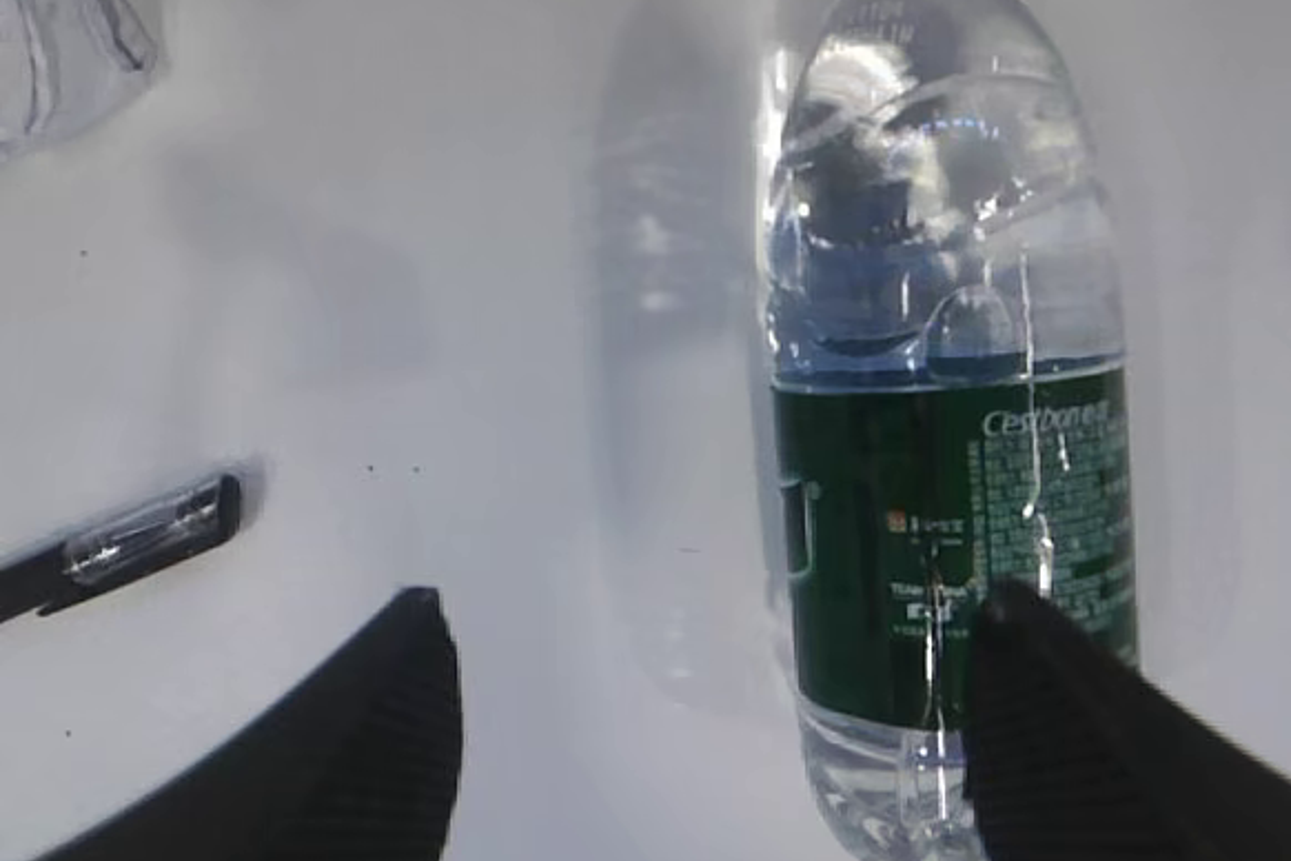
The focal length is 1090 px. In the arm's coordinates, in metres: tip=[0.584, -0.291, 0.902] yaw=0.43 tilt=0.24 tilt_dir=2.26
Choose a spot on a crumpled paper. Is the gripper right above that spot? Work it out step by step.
Crumpled paper: at (67, 5)
Going straight down, the gripper lands at: (726, 411)
Gap right in the image ≈ -0.123 m
Gap up in the image ≈ 0.079 m
Image right, in the arm's axes = (cos(yaw), sin(yaw)) = (cos(0.43), sin(0.43)) = (0.909, 0.417)
Image up, in the arm's axes = (-sin(yaw), cos(yaw)) = (-0.417, 0.909)
Move = gap right × image right + gap up × image up = -0.123 × (0.909, 0.417) + 0.079 × (-0.417, 0.909) = (-0.145, 0.021) m
Goal = tip + move = (0.584, -0.291) + (-0.145, 0.021) = (0.439, -0.270) m
Length of the move = √((-0.145)² + 0.021²) = 0.147 m
Lined up (within 0.02 m)? 0.147 ≥ 0.02, so no
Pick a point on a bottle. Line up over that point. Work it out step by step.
Bottle: at (943, 409)
Going straight down, the gripper lands at: (726, 411)
Gap right in the image ≈ 0.035 m
Gap up in the image ≈ 0.012 m
Image right, in the arm's axes = (cos(yaw), sin(yaw)) = (cos(0.43), sin(0.43)) = (0.909, 0.417)
Image up, in the arm's axes = (-sin(yaw), cos(yaw)) = (-0.417, 0.909)
Move = gap right × image right + gap up × image up = 0.035 × (0.909, 0.417) + 0.012 × (-0.417, 0.909) = (0.027, 0.026) m
Goal = tip + move = (0.584, -0.291) + (0.027, 0.026) = (0.611, -0.265) m
Length of the move = √(0.027² + 0.026²) = 0.037 m
Lined up before moving (within 0.02 m)? 0.037 ≥ 0.02, so no
